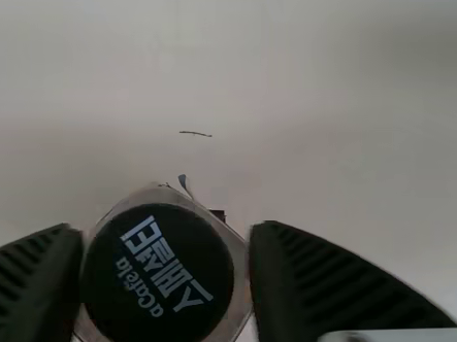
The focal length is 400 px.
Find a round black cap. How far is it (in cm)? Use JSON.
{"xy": [157, 286], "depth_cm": 10.7}
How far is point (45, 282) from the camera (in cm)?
9.6
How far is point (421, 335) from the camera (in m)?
0.07
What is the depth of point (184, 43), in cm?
29.6
